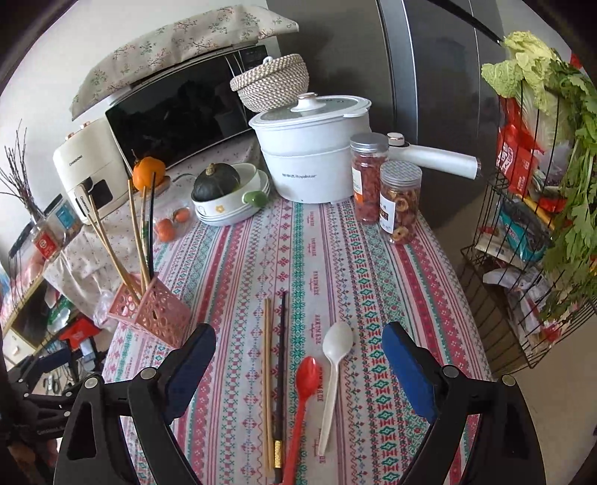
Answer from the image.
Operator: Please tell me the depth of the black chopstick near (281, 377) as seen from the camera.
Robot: 9.3 inches
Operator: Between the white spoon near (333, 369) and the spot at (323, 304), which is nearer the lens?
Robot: The white spoon near (333, 369)
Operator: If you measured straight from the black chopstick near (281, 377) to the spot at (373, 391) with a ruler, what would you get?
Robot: 4.1 inches
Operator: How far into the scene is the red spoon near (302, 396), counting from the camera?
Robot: 8.4 inches
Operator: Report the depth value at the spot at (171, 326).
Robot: 10.9 inches
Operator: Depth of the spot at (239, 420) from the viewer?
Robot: 8.2 inches
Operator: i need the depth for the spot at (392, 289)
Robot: 11.3 inches
